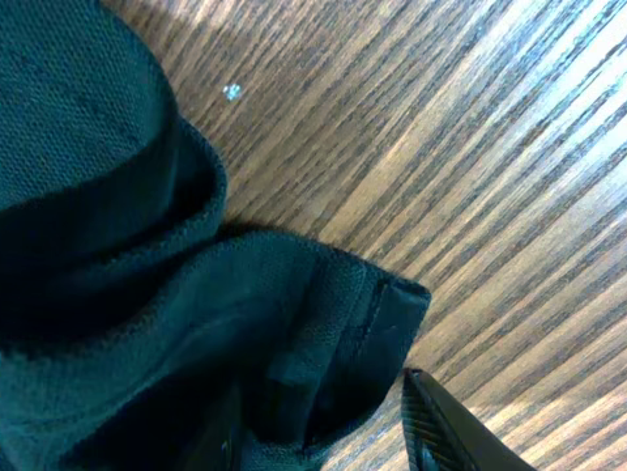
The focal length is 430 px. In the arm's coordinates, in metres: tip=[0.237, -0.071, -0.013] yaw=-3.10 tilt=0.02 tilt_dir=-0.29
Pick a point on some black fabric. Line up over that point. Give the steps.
Black fabric: pixel (62, 216)
Where the gripper would land: (330, 390)
Error right in the image ≈ -0.046 m
Error up in the image ≈ 0.044 m
Image right, in the arm's axes = (cos(yaw), sin(yaw)) = (cos(-3.10), sin(-3.10)) = (-0.999, -0.042)
Image up, in the arm's axes = (-sin(yaw), cos(yaw)) = (0.042, -0.999)
Move = error right × image right + error up × image up = -0.046 × (-0.999, -0.042) + 0.044 × (0.042, -0.999) = (0.048, -0.042) m
Target = tip + move = (0.237, -0.071) + (0.048, -0.042) = (0.285, -0.113) m
Length of the move = √(0.048² + (-0.042)²) = 0.064 m
Lined up already (within 0.02 m)? 0.064 ≥ 0.02, so no
